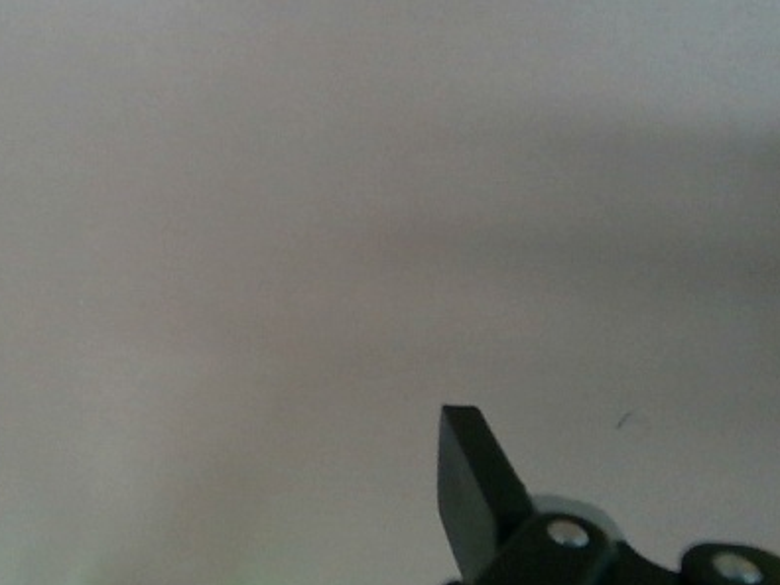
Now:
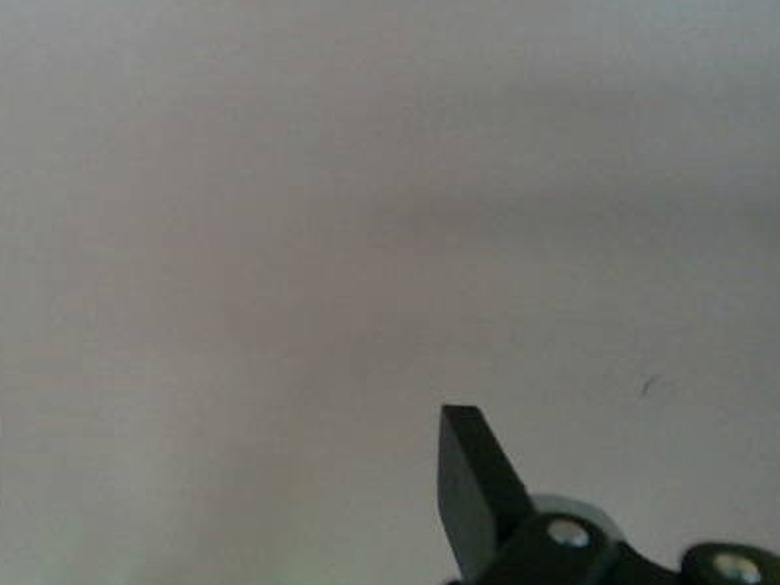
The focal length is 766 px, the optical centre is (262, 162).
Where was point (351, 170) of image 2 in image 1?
[352, 181]
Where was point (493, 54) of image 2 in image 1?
[503, 79]
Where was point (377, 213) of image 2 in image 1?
[373, 226]
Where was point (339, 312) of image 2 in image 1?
[327, 320]
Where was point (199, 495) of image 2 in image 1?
[170, 489]
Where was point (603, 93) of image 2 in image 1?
[607, 128]
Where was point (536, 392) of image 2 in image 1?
[513, 417]
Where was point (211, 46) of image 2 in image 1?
[226, 45]
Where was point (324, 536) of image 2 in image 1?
[290, 541]
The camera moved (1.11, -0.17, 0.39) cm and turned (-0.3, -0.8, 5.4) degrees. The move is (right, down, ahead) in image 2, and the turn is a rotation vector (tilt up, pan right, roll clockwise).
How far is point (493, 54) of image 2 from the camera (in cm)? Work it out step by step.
Match in image 1: (503, 79)
Lens distortion: small
Without the rotation = (503, 79) rotated by (0.3, 0.8, -5.4) degrees = (506, 52)
Parallax in x = 506 - 493 = 13 px
Pixels from centre = 506 - 262 = 244 px
Depth = (focal length * move right - pixels from centre * move ahead) / parallax = (766 * 1.11 - 244 * 0.39) / 13 = (850.26 - 95.16) / 13 = 755.1 / 13 = 58.1 cm
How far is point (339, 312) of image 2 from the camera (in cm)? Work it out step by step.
Match in image 1: (327, 320)
Lens distortion: small
Without the rotation = (327, 320) rotated by (0.3, 0.8, -5.4) degrees = (352, 309)
Parallax in x = 352 - 339 = 13 px
Pixels from centre = 352 - 262 = 90 px
Depth = (focal length * move right - pixels from centre * move ahead) / parallax = (766 * 1.11 - 90 * 0.39) / 13 = (850.26 - 35.1) / 13 = 815.16 / 13 = 62.7 cm
